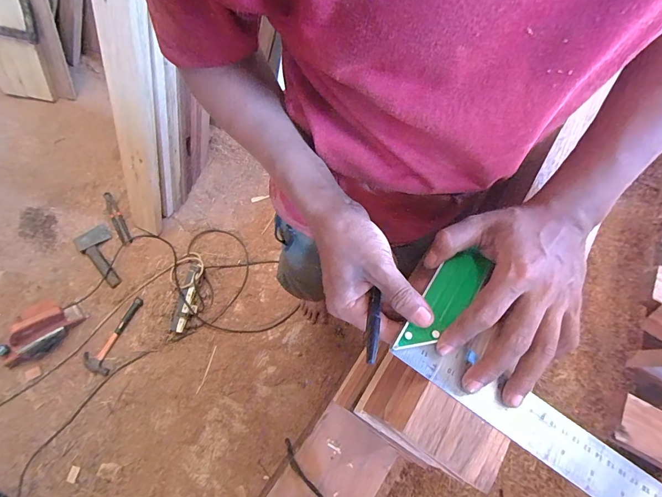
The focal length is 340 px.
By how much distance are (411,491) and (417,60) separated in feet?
2.98

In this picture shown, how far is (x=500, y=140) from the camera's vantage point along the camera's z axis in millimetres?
245

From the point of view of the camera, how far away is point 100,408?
1121 mm

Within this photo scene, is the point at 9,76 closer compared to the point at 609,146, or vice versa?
the point at 609,146

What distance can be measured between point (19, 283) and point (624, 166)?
172.9 cm

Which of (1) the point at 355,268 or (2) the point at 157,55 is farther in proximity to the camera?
(2) the point at 157,55

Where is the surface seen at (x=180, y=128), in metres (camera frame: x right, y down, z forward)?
(-0.513, -0.406, 1.137)

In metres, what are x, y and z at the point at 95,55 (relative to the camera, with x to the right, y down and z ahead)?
(-1.118, -0.912, 1.573)

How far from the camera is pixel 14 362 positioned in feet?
3.74

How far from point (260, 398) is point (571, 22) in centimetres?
124.4

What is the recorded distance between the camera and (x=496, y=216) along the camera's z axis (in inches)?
11.66

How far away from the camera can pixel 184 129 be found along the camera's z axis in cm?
116.6

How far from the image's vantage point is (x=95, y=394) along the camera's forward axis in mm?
1140

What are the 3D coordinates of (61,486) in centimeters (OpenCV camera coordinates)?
(-84.5, 74.7, 103.7)

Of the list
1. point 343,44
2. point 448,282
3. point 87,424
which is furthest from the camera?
point 87,424

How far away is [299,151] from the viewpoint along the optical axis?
12.24 inches

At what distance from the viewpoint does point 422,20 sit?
0.573ft

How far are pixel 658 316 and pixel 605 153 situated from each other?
554 mm

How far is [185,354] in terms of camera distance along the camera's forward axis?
1.20m

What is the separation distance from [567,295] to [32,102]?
6.951 feet

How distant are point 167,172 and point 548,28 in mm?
1242

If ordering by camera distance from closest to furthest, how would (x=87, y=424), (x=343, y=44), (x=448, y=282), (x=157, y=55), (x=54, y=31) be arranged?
1. (x=343, y=44)
2. (x=448, y=282)
3. (x=157, y=55)
4. (x=87, y=424)
5. (x=54, y=31)

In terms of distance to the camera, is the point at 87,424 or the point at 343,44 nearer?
the point at 343,44
